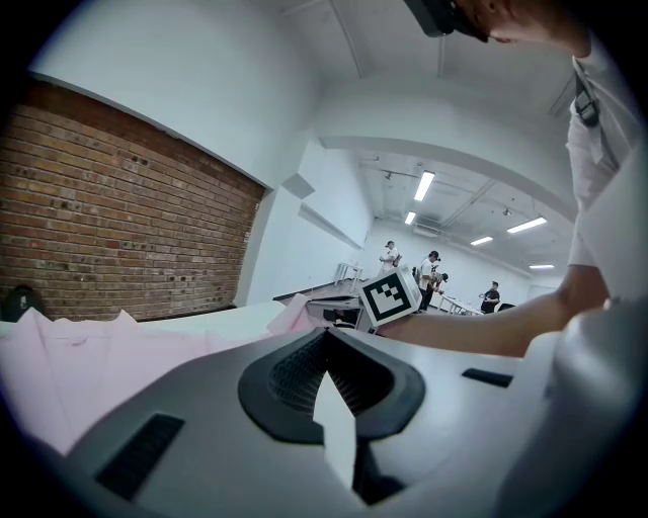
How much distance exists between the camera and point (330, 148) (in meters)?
1.57

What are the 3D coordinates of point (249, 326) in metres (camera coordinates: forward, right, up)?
(0.374, -0.206, -0.198)

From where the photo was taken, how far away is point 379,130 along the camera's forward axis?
1162mm

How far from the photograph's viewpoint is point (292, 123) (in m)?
1.28

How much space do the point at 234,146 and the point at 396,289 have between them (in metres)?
1.38

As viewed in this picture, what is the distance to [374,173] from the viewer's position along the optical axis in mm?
3410

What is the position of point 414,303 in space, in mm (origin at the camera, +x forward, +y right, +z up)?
(177, 117, -63)

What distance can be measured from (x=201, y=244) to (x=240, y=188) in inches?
23.50

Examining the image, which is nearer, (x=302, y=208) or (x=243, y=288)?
(x=243, y=288)

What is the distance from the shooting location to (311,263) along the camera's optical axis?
9.711ft

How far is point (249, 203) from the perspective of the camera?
4.530ft

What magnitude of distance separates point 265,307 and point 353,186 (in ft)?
11.33

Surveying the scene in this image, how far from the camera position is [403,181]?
330.3 cm

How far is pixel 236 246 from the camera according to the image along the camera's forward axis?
1.39m

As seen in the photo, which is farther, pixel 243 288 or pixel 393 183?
pixel 393 183

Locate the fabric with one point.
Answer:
(111, 359)

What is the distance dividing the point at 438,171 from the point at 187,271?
13.535ft

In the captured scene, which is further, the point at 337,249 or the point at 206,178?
the point at 337,249
